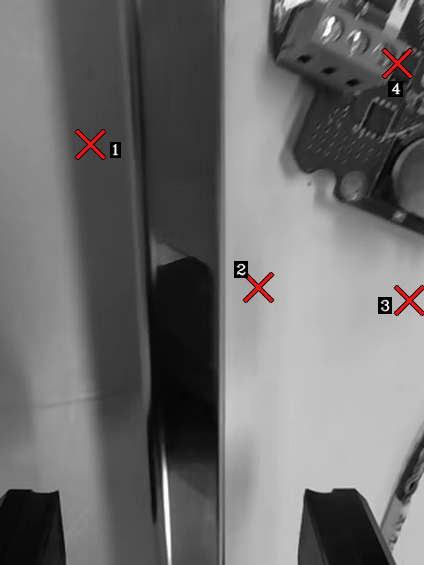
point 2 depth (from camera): 11.8 cm.
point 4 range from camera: 10.2 cm.
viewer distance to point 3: 13.6 cm.
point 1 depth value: 9.3 cm.
